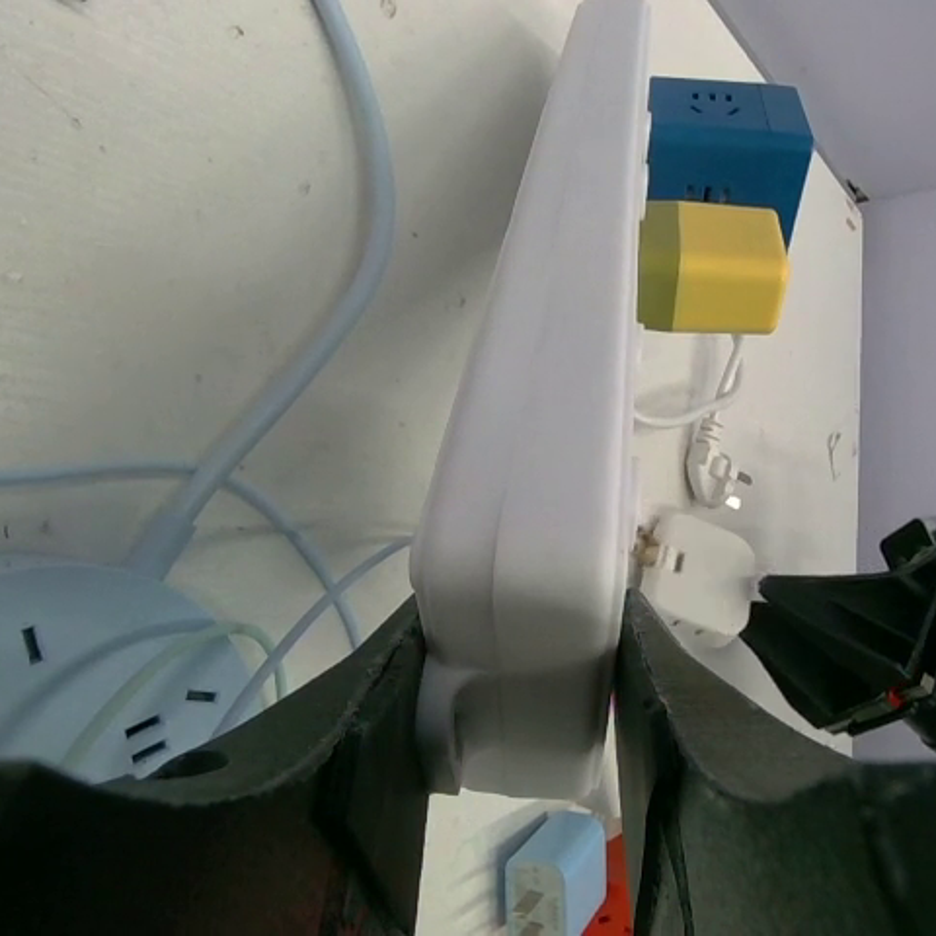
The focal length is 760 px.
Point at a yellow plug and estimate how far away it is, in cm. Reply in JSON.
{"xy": [712, 262], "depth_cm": 21.7}
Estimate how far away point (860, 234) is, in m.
0.791
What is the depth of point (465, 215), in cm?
29.8
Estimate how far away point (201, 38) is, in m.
0.210
